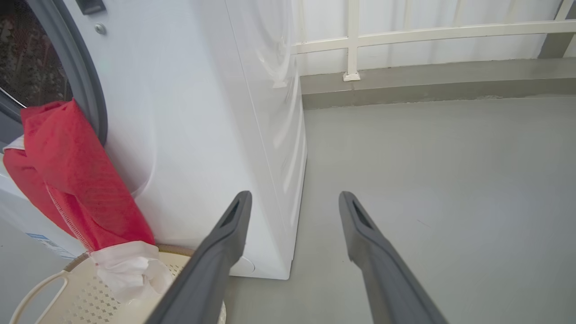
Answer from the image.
**Question:** Checking: how far is the spot at pixel (x=49, y=170) from the spot at pixel (x=254, y=236)?
A: 24.9 cm
B: 12.3 cm
**Answer:** A

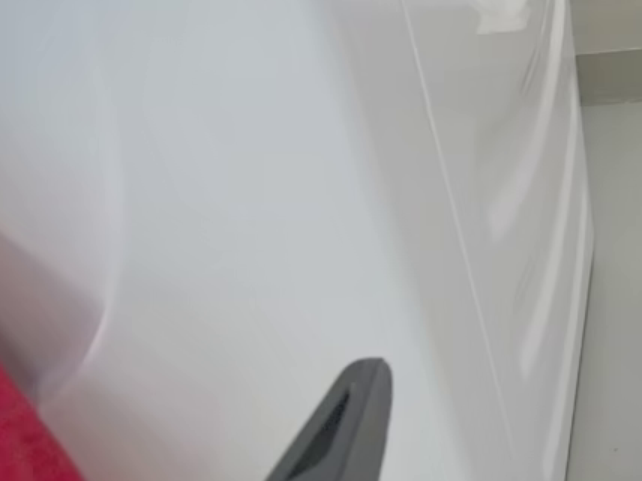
**Question:** Checking: how far is the spot at pixel (x=149, y=201) from the spot at pixel (x=588, y=146)?
A: 6.7 cm
B: 32.0 cm
C: 70.0 cm
D: 14.6 cm
**Answer:** C

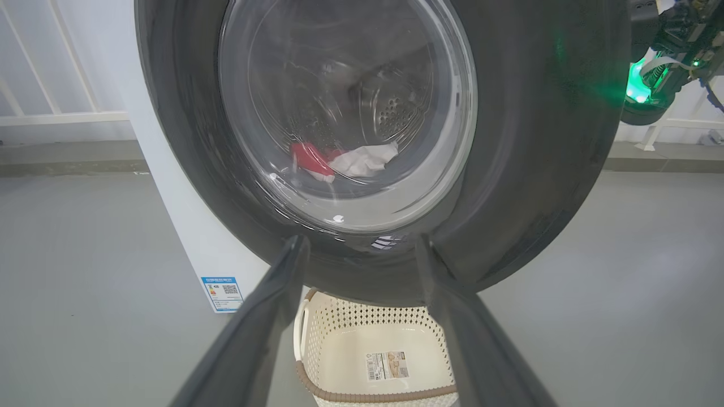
**Question:** Checking: how far is the spot at pixel (x=201, y=336) from the spot at pixel (x=145, y=345)?
A: 18.7 cm
B: 6.6 cm
C: 11.1 cm
**Answer:** C

